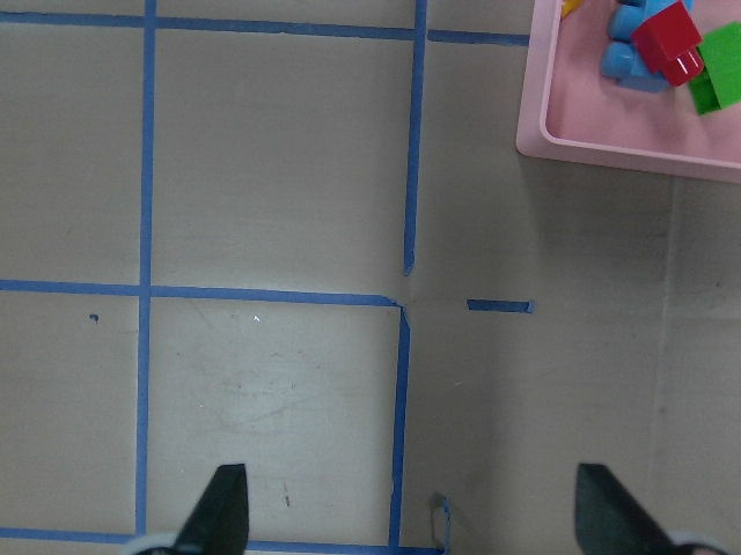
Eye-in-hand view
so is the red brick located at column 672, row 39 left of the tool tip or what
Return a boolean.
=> false
